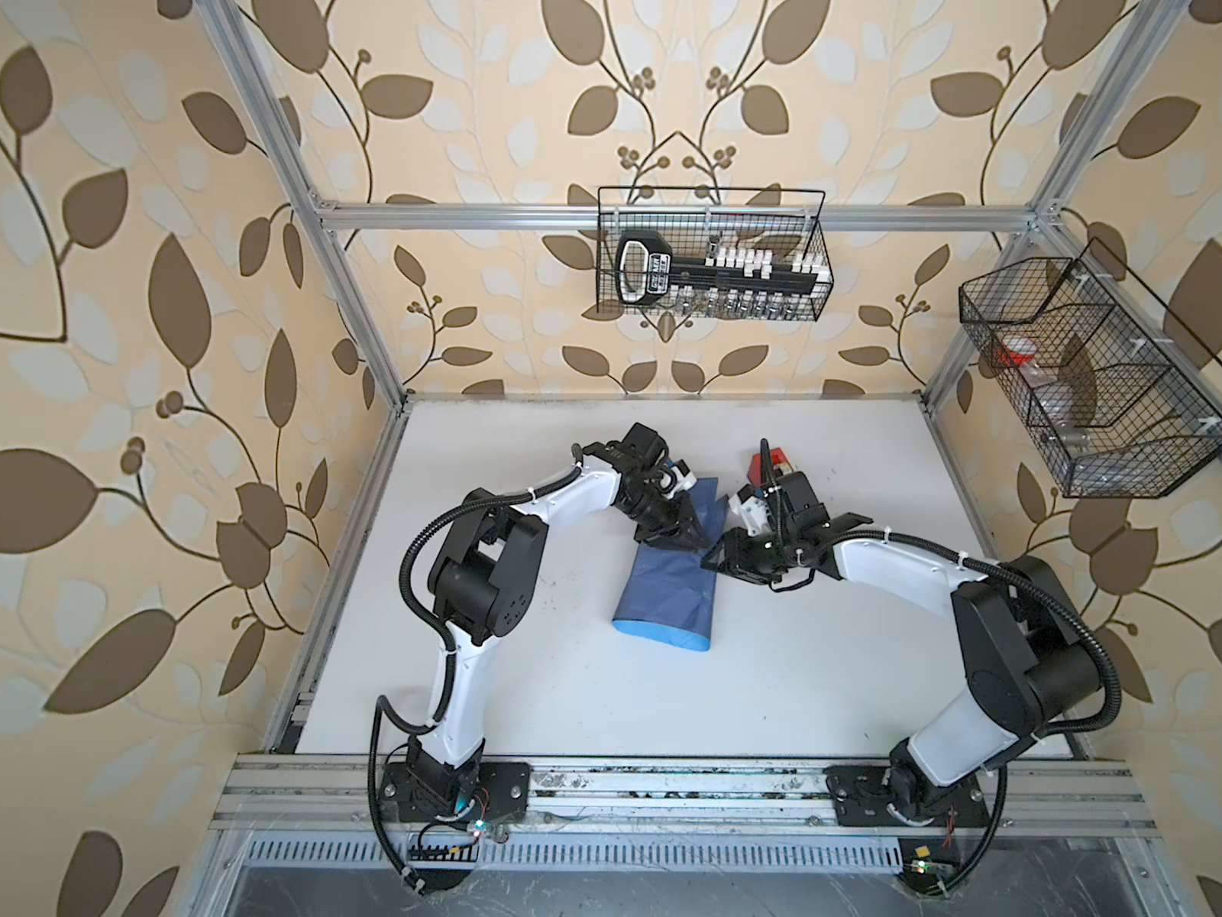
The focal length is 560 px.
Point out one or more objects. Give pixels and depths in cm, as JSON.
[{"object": "aluminium front rail", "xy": [262, 795], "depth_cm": 76.4}, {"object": "red capped clear container", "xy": [1016, 349], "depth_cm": 82.1}, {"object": "black socket wrench set", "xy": [729, 282], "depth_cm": 84.7}]
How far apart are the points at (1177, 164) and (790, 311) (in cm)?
49.5
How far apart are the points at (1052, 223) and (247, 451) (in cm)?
127.2
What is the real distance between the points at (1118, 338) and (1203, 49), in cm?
38.9
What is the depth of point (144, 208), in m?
0.632
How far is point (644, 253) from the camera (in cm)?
82.5
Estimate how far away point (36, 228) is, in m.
0.522
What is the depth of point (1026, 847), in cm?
71.1
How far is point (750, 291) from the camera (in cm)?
87.1
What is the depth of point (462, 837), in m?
0.726
